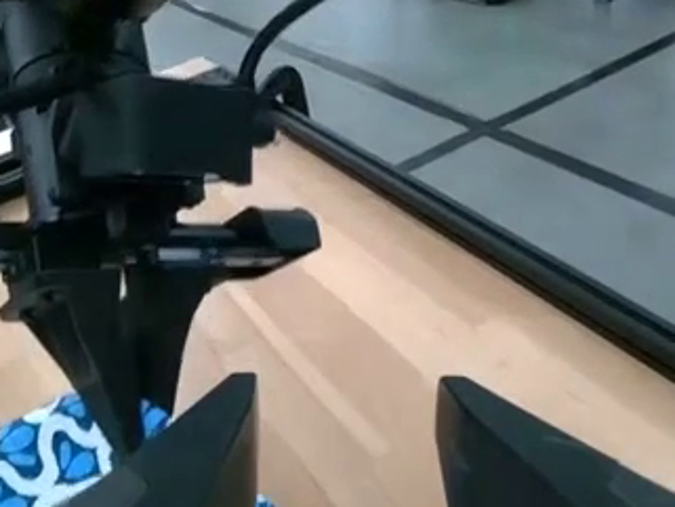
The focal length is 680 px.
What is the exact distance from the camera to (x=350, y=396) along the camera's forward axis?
42.0cm

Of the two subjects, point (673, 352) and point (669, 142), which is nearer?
point (673, 352)

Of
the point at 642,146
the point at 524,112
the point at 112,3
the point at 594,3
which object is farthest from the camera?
the point at 594,3

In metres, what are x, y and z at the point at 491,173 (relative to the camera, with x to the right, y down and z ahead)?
(0.526, -0.273, 2.422)

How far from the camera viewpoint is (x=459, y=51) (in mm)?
3452

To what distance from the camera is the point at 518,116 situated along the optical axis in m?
2.805

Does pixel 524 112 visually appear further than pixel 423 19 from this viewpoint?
No

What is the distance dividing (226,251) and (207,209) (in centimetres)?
32.6

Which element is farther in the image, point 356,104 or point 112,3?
point 356,104

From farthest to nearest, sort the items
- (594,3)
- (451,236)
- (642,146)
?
1. (594,3)
2. (642,146)
3. (451,236)

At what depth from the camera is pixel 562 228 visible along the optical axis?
209.4cm

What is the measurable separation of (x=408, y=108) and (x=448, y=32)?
3.323 feet

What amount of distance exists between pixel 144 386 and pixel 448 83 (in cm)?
304.9

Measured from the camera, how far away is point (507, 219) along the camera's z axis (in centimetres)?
215.6

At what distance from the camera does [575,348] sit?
422 millimetres

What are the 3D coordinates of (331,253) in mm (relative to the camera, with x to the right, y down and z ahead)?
(-6, 1, 541)

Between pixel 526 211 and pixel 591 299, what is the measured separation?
1811mm

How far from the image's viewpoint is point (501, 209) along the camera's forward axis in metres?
2.215

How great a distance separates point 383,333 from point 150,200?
0.230m

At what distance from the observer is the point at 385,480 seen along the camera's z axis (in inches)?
14.27

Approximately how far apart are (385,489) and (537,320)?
15.7cm

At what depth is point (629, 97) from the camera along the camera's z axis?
2762 mm

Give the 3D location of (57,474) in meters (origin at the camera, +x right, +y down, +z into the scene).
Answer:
(-0.123, 0.097, 0.283)
